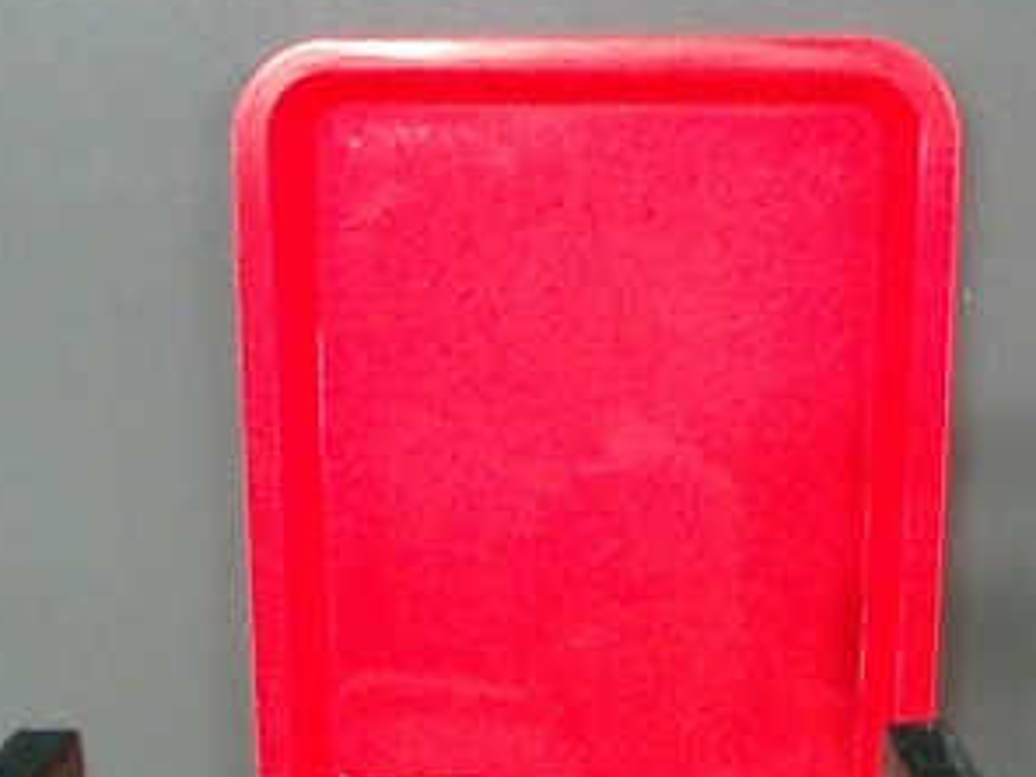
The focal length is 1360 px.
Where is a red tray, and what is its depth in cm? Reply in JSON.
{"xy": [600, 302], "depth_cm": 52.6}
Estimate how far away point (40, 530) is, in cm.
56.0
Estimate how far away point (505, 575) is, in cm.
54.4
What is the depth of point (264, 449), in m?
0.524
